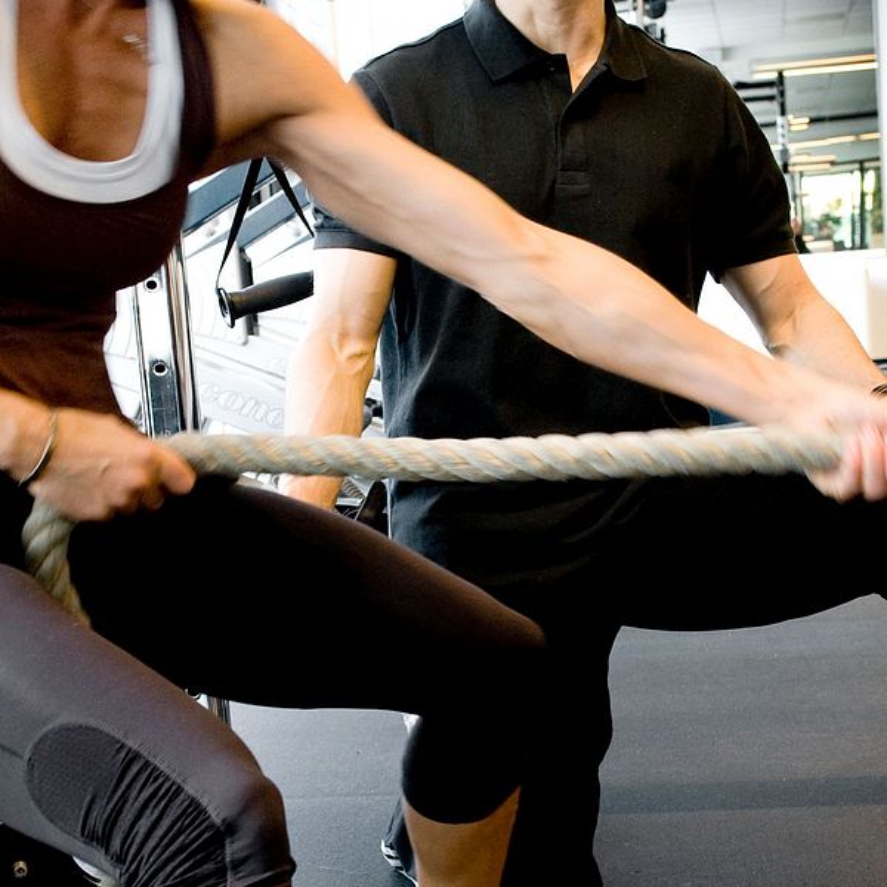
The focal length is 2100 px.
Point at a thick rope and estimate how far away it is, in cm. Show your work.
Location: (454, 469)
Edges: (34, 510), (838, 439)
Size in pixels = √((838 - 34)² + (510 - 439)²) = 807 px
True size ≈ 65.6 cm
Depth = focal length · true size / size in pixels = 2100 · 65.6 / 807 = 170.7 cm
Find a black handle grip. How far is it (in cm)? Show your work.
Location: (265, 296)
Edges: (219, 309), (312, 281)
Size in pixels = √((312 - 219)² + (309 - 281)²) = 97 px
True size ≈ 14.0 cm
Depth = focal length · true size / size in pixels = 2100 · 14.0 / 97 = 303.1 cm
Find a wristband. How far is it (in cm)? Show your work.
Location: (46, 450)
Edges: (27, 485), (58, 411)
Size in pixels = √((58 - 27)² + (485 - 411)²) = 80 px
True size ≈ 6.2 cm
Depth = focal length · true size / size in pixels = 2100 · 6.2 / 80 = 162.8 cm
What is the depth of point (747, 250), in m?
2.34
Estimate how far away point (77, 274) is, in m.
1.69
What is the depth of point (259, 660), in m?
1.75
